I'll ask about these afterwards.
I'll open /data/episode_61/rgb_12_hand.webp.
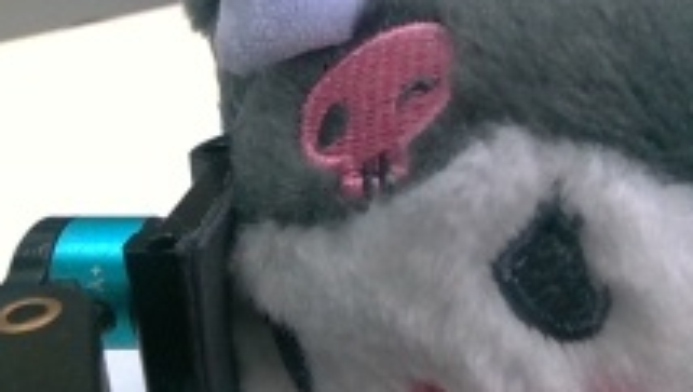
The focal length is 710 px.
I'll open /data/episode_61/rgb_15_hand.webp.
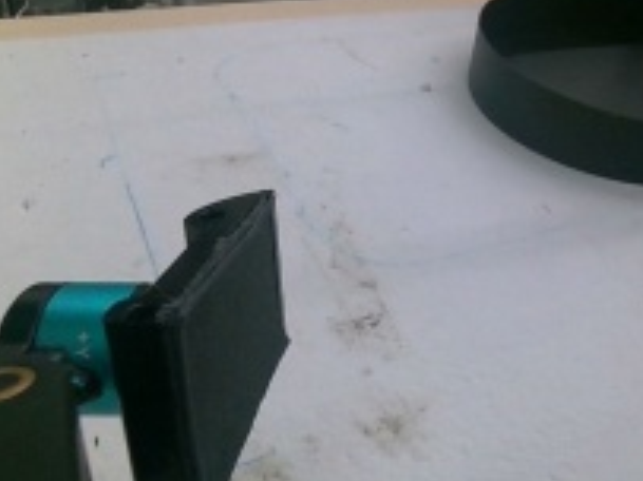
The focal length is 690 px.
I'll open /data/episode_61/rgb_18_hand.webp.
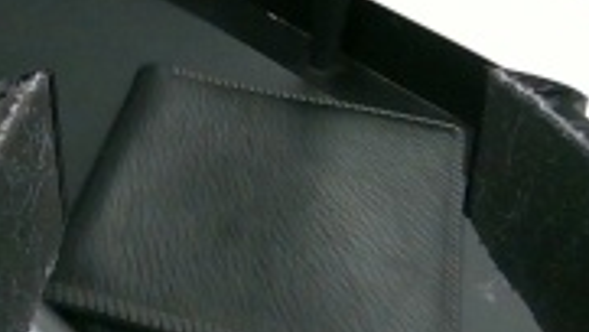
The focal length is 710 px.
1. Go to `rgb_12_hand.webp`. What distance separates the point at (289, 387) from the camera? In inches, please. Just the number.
3.3
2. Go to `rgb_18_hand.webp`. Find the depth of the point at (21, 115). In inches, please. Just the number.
3.7
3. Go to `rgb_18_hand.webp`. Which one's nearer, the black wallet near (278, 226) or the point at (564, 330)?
point at (564, 330)
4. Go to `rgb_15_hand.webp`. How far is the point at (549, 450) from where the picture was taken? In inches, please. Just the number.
7.0
